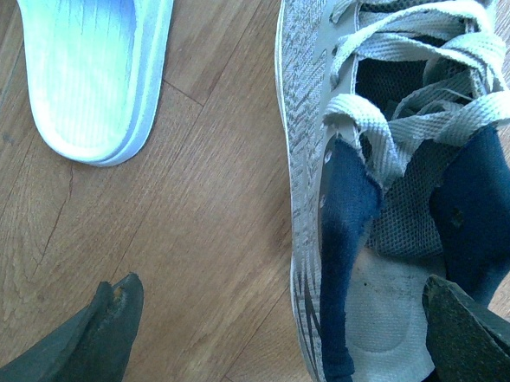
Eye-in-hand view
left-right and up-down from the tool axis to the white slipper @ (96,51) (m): 0.100 to the left, 0.050 up
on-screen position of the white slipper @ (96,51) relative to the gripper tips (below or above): above
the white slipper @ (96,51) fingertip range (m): 0.185
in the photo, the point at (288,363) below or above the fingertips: below
